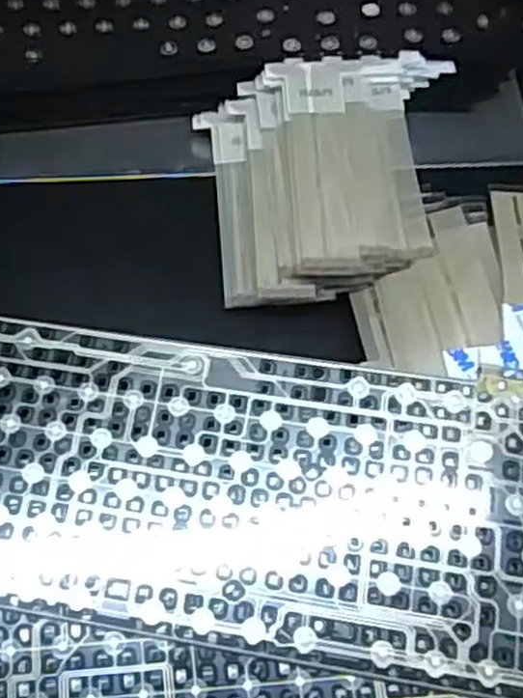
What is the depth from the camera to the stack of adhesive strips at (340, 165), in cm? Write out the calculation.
Edge pixels: (448, 62), (228, 307)
Actual size across the view ≈ 15.8 cm
Size in the image = √((448 − 228)² + (307 − 62)²) = 329 px
Focal length ≈ 740 px
Distance = focal length × actual size / size in the image = 740 × 15.8 / 329 = 35.5 cm
